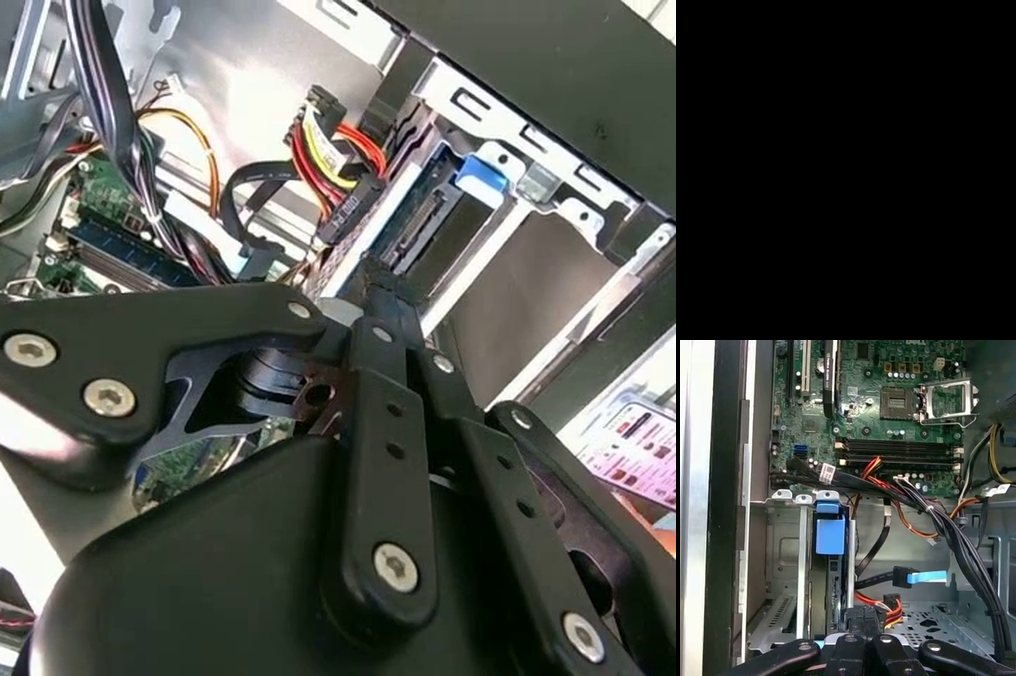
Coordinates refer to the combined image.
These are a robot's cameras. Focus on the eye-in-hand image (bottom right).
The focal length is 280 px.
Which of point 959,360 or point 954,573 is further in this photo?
point 959,360

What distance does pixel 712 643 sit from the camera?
0.610 ft

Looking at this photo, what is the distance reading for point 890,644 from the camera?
10.7 cm

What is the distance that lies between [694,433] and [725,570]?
252 millimetres

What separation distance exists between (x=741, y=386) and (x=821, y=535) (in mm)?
121

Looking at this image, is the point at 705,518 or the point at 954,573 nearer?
the point at 954,573

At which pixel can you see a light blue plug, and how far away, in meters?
[925, 578], 0.193 meters

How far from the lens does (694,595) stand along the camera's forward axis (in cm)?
35.6

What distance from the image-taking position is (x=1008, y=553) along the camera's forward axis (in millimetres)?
257

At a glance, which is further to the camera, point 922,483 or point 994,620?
point 922,483

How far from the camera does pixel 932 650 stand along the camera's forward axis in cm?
10.4

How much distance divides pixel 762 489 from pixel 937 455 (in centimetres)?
22.0

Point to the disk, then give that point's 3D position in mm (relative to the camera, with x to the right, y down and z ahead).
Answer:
(830, 536), at (-13, 22, 210)

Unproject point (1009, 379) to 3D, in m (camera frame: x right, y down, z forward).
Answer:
(0.161, -0.128, 0.277)

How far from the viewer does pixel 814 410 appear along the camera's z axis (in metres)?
0.352

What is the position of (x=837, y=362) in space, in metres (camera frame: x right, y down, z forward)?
(-0.011, -0.149, 0.285)

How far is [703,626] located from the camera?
0.186m

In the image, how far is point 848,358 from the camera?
0.357 meters

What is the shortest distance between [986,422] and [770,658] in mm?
362
